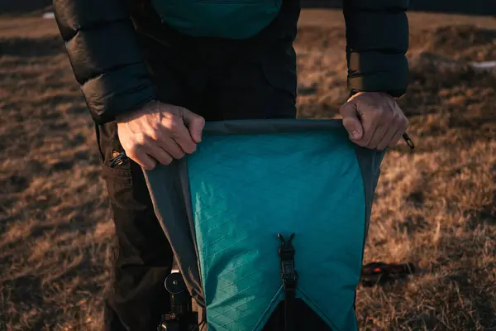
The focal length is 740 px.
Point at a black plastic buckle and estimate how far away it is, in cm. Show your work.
Position in the image: (288, 262)
Opposite edges: (281, 234), (290, 289)
Apparent size = sqrt((290 - 281)**2 + (289 - 234)**2) = 56 px
True size ~ 7.5 cm
Depth = focal length * true size / apparent size = 740 * 7.5 / 56 = 99.1 cm
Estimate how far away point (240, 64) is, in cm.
120.0
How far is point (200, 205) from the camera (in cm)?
103.8
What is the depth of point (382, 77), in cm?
110.4
